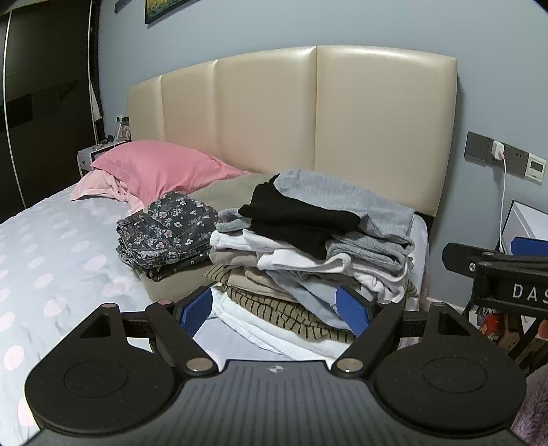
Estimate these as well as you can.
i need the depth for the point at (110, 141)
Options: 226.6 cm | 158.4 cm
158.4 cm
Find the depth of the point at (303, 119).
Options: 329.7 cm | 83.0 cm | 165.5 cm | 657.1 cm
83.0 cm
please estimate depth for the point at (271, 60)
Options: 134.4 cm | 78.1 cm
78.1 cm
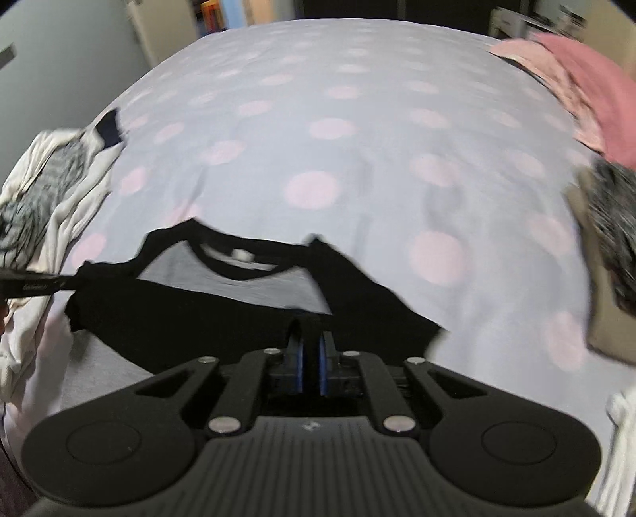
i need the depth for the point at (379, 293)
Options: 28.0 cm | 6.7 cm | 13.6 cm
28.0 cm
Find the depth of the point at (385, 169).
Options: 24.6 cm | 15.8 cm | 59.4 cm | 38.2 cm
38.2 cm
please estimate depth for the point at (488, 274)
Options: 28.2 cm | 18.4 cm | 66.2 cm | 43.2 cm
28.2 cm
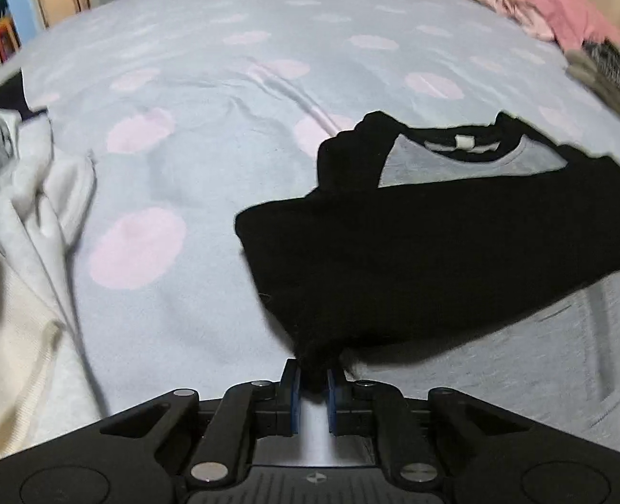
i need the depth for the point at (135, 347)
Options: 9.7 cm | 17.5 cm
17.5 cm
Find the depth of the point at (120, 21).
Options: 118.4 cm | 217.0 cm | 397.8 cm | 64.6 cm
64.6 cm
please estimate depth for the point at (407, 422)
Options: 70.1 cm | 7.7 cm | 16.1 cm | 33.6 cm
7.7 cm
